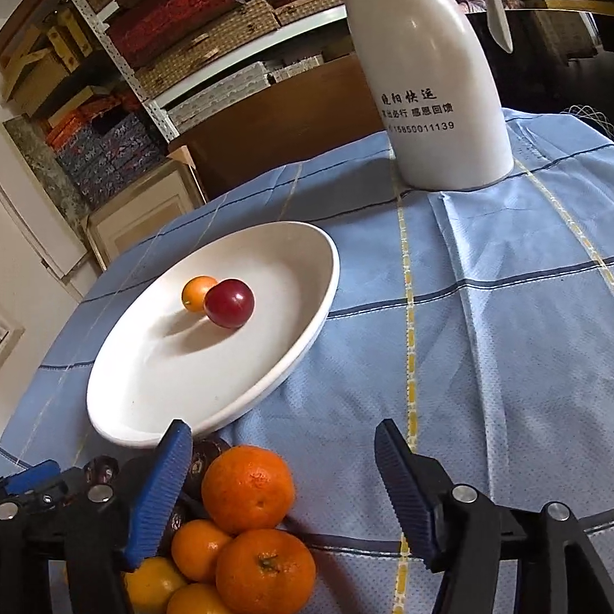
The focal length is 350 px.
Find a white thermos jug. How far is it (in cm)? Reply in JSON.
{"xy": [434, 84], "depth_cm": 22.9}
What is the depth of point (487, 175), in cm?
27.8
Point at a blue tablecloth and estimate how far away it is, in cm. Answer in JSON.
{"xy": [535, 320], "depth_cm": 17.2}
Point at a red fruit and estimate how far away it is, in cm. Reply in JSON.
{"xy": [229, 303], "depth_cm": 26.8}
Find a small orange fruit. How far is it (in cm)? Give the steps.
Pixel: (197, 292)
Opposite edges: (188, 310), (204, 275)
Span in the image = sqrt((204 - 188)^2 + (310 - 275)^2) = 38 px
Physical span ≈ 3.3 cm
Depth = focal length * physical span / span in the image = 350 * 3.3 / 38 = 30.4 cm
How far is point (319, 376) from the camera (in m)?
0.226
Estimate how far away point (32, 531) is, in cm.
6.0
